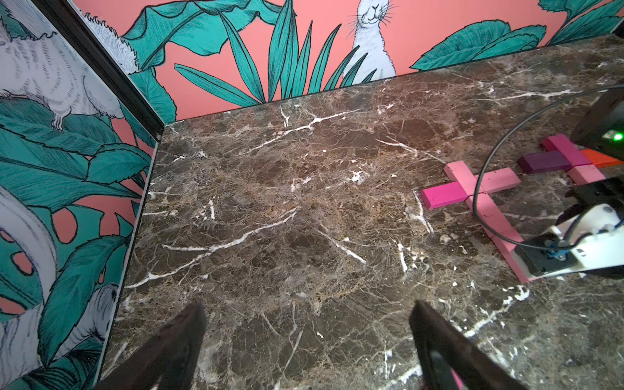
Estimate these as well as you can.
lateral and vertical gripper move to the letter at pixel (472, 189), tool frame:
10.3 inches right; 2.6 inches down
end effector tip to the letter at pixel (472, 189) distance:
14.3 inches
